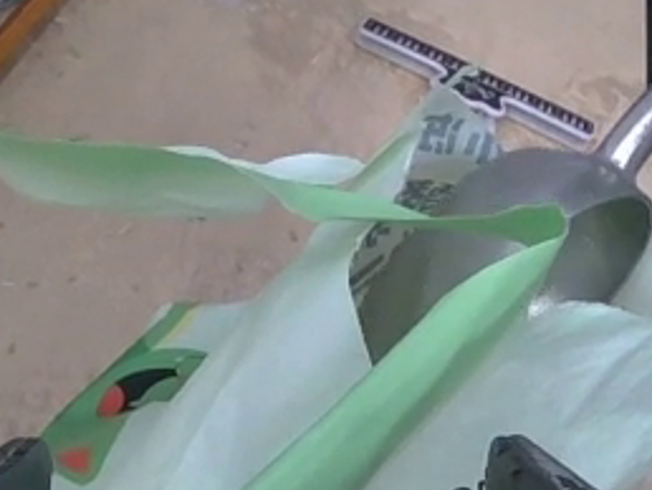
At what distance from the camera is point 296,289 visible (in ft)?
0.731

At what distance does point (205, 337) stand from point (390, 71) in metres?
0.261

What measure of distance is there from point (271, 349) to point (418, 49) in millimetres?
395

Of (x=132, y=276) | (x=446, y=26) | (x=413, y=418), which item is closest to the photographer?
(x=413, y=418)

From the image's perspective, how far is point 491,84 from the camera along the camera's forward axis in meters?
0.575

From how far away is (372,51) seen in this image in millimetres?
583

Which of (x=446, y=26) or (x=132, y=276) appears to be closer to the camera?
(x=132, y=276)

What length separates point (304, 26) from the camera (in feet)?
1.920

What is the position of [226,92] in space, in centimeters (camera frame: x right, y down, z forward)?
(-5.6, -8.5, 55.3)

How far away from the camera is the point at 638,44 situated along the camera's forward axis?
0.622 meters

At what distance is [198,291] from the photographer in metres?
0.493

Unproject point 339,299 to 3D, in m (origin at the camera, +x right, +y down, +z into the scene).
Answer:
(0.003, 0.012, 0.212)

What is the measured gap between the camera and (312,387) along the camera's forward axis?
8.27 inches

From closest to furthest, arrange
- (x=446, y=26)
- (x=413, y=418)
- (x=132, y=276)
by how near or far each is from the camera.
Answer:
(x=413, y=418) < (x=132, y=276) < (x=446, y=26)

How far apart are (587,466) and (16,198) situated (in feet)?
1.134

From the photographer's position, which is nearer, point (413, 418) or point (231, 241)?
point (413, 418)

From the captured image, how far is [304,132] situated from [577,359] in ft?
1.084

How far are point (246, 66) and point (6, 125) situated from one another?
13.6 cm

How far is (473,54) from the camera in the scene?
59.5cm

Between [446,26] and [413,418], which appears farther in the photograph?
[446,26]

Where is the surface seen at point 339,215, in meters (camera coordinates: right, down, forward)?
(0.003, -0.006, 0.219)

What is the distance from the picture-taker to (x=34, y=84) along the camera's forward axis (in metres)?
0.536

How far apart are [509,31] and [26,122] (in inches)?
11.46
